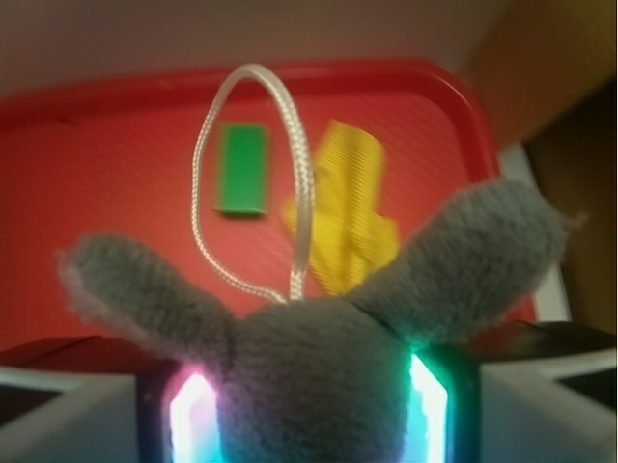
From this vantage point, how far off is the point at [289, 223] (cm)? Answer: 21.5 cm
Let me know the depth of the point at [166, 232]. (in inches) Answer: 8.3 in
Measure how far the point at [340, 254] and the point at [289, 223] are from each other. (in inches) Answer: 1.6 in
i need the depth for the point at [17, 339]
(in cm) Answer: 19.2 cm
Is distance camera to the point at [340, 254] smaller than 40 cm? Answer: Yes
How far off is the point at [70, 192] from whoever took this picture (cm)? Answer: 21.0 cm
